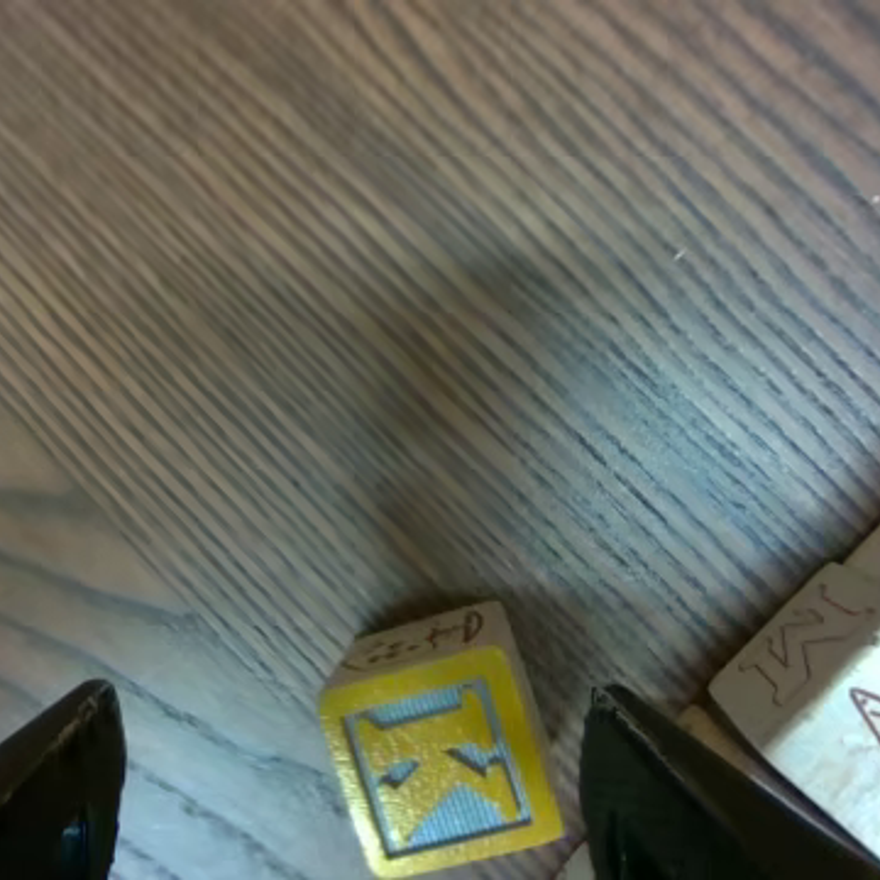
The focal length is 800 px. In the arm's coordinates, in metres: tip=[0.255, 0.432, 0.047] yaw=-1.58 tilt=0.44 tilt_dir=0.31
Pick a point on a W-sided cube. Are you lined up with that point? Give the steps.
W-sided cube: pixel (433, 732)
Spot straight below the gripper: (370, 666)
Gap right in the picture ~ 0.009 m
Gap up in the picture ~ -0.009 m
Picture right, in the arm's axes = (cos(yaw), sin(yaw)) = (cos(-1.58), sin(-1.58)) = (-0.009, -1.000)
Picture up, in the arm's axes = (-sin(yaw), cos(yaw)) = (1.000, -0.009)
Move = gap right * picture right + gap up * picture up = 0.009 * (-0.009, -1.000) + (-0.009) * (1.000, -0.009) = (-0.009, -0.009) m
Target = tip + move = (0.255, 0.432) + (-0.009, -0.009) = (0.246, 0.423) m
Distance to move = sqrt((-0.009)**2 + (-0.009)**2) = 0.013 m
Lined up (within 0.02 m)? 0.013 < 0.02, so yes
